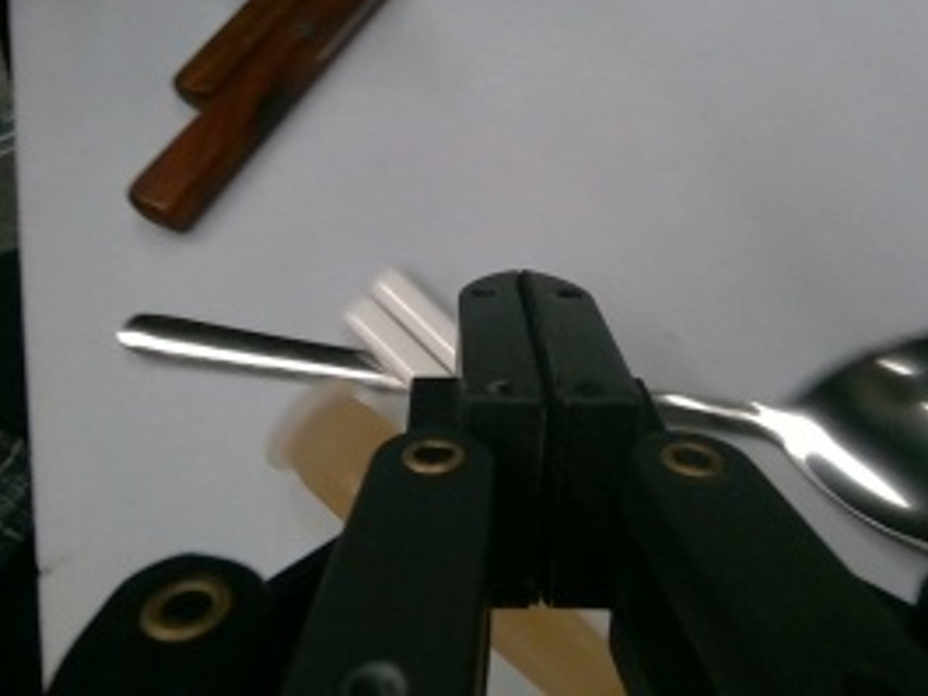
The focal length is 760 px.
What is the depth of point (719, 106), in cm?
16.8
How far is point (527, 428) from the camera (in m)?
0.07
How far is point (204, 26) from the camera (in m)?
0.22
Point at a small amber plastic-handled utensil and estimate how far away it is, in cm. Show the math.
Pixel: (187, 176)
Edges: (298, 4), (342, 44)
Size in the image = √((342 − 298)² + (44 − 4)²) = 59 px
Real size ≈ 1.5 cm
Depth = focal length × real size ÷ size in the image = 760 × 1.5 ÷ 59 = 19.3 cm
